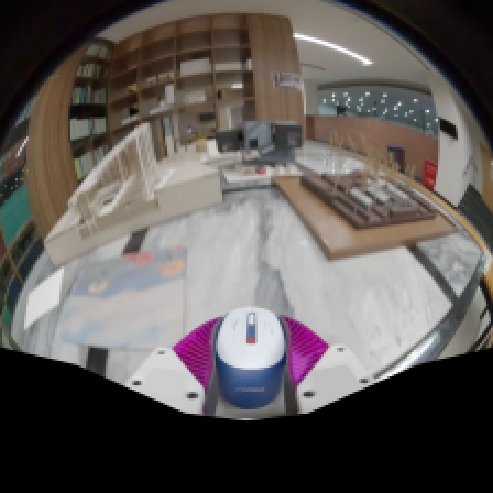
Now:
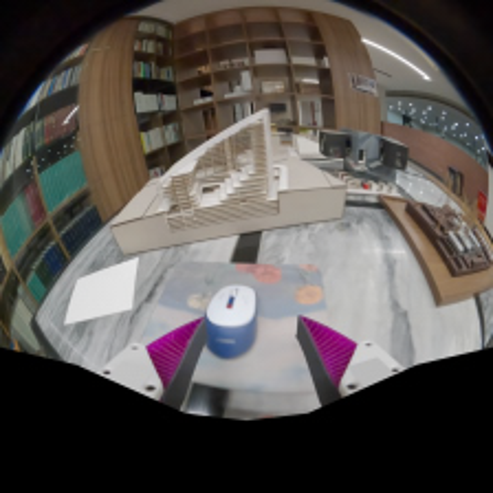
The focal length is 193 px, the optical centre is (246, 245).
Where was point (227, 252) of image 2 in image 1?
[120, 248]
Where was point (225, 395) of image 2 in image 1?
[107, 353]
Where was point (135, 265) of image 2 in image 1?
[61, 272]
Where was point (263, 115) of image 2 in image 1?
[142, 129]
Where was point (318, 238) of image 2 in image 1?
[193, 223]
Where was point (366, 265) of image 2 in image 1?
[235, 236]
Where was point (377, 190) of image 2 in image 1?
[272, 173]
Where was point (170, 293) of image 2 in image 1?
[79, 286]
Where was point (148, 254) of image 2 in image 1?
[70, 262]
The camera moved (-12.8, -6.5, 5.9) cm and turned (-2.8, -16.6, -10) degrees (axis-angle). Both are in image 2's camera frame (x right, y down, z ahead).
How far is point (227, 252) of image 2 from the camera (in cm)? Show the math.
Match in image 1: (120, 248)
Lens distortion: too large to triangulate
Depth: about 37.4 cm
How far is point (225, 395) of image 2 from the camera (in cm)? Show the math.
Match in image 1: (107, 353)
Lens distortion: too large to triangulate
Depth: about 16.5 cm
